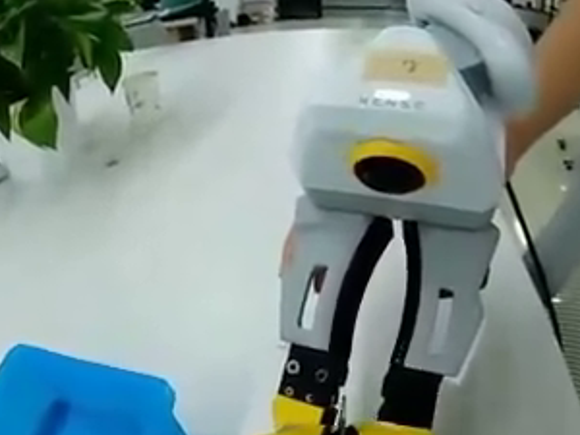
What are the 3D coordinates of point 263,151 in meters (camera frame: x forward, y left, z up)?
(0.523, 0.034, 0.085)

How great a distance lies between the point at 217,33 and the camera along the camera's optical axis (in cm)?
176.0

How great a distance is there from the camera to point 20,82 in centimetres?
41.4

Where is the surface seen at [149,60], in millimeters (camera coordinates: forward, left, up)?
(1262, 485, 532)

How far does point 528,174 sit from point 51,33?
2329mm

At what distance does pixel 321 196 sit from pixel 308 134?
0.038m

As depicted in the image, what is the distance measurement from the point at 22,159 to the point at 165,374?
0.594 meters

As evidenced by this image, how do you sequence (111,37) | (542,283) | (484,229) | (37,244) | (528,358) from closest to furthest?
(484,229) → (528,358) → (542,283) → (37,244) → (111,37)

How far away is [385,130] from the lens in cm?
11.2

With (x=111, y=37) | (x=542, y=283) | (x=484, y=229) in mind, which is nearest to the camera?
(x=484, y=229)

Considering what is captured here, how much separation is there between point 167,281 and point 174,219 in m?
0.095

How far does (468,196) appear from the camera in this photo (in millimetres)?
128

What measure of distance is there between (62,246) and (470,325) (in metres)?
0.394

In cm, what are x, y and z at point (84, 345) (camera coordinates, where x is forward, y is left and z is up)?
(27.2, 15.9, -9.3)

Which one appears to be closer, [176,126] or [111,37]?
[111,37]

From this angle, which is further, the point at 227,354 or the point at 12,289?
the point at 12,289

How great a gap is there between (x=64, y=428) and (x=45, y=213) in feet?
1.050

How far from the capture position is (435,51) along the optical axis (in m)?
0.116

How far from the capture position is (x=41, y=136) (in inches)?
17.51

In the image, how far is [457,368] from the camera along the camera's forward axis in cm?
13.6

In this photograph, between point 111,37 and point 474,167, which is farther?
point 111,37

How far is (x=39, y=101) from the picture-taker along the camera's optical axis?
43.1 cm

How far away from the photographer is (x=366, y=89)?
0.114 m
